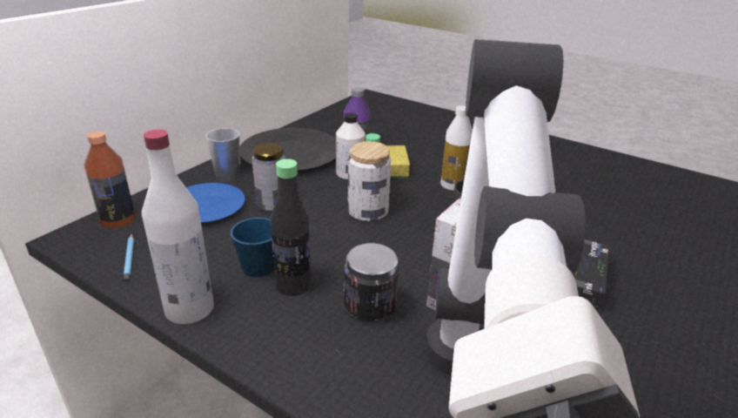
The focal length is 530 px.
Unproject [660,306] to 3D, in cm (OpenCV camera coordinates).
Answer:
(48.9, 16.3, 88.3)

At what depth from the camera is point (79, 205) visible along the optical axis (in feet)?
3.730

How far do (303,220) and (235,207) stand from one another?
0.323 m

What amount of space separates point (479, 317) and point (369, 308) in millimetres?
187

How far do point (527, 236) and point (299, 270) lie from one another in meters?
0.531

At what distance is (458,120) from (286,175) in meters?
0.497

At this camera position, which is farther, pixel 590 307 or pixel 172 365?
pixel 172 365

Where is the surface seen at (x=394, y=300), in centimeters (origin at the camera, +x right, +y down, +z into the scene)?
(4.1, 14.4, 82.9)

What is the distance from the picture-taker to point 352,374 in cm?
74.0

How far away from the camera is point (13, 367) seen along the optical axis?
1.538m

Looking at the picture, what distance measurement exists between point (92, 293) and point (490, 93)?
2.501ft

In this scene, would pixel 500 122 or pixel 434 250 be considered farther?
pixel 434 250

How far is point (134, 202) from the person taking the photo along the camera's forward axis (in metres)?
1.115

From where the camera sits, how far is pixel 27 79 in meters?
0.971

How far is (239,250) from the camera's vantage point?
0.881 m

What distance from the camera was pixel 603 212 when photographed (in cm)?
113.7

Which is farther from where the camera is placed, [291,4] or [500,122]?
[291,4]

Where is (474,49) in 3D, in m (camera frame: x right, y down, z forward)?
(0.091, -0.138, 0.454)

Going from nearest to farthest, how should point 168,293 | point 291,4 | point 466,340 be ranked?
point 466,340, point 168,293, point 291,4

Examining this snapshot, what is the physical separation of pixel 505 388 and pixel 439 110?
56.14 inches

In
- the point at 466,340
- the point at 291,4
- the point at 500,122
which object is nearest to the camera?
the point at 466,340

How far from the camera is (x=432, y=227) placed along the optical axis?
1.067 metres

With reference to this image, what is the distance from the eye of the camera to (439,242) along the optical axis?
0.792 meters
